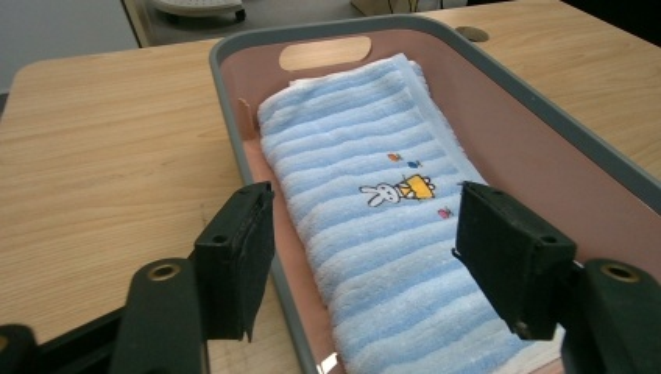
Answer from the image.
[request] Tell me how far into the scene the folded light-blue striped towel located at x=374, y=204 sits, measured from the camera. Use cm. Roughly is fine. Return JSON.
[reply] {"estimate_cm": 23}
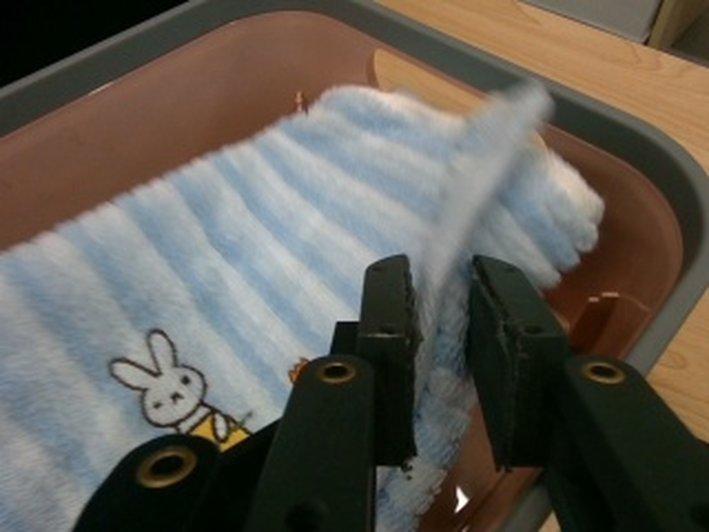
[request] Tell me how far into the scene the towel located at x=207, y=244 sits, measured from the camera. Use cm. Roughly is fine. Return JSON.
[reply] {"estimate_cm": 18}
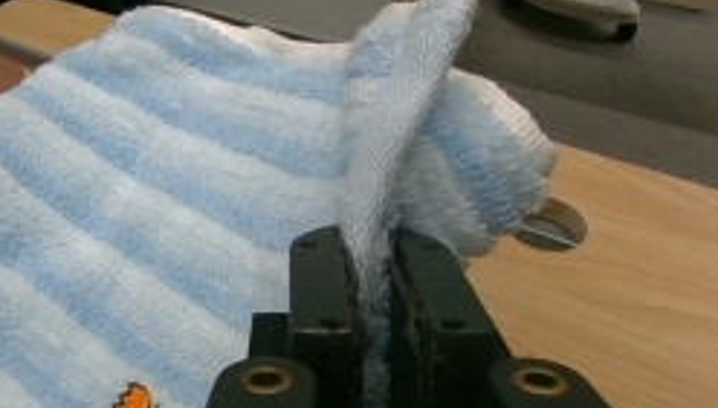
[request] Tell me how far into the scene the surface at x=704, y=261 sits, measured from the camera. Use cm. Roughly is fine. Return JSON.
[reply] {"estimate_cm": 37}
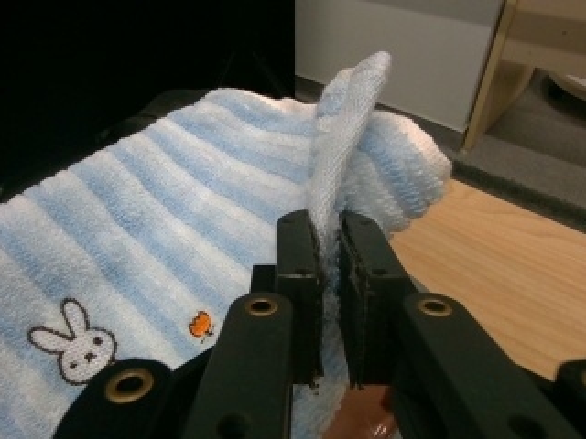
[request] Tell me how far into the scene the surface at x=6, y=379 sits, measured from the camera. Use cm. Roughly is fine. Return JSON.
[reply] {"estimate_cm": 10}
